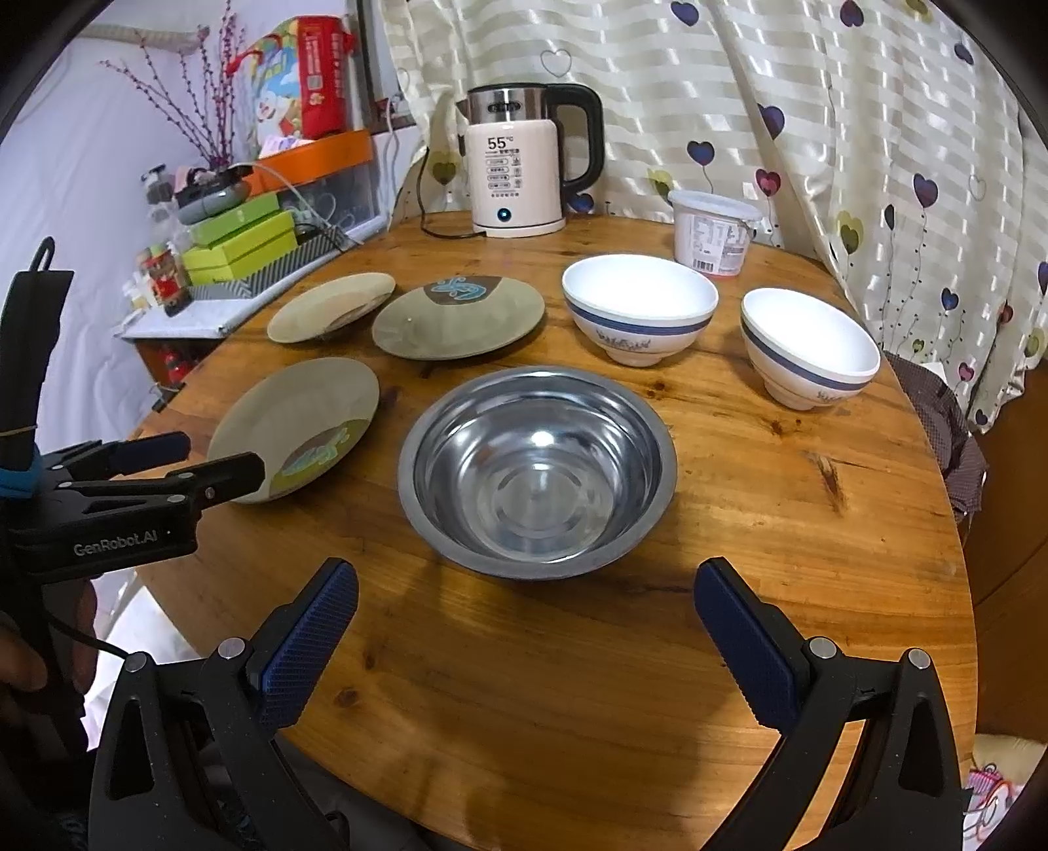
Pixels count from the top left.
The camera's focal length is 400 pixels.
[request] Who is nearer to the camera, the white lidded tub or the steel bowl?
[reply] the steel bowl
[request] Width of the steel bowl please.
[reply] 12.8 cm
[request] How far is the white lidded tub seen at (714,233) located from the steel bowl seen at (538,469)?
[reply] 35.4 cm
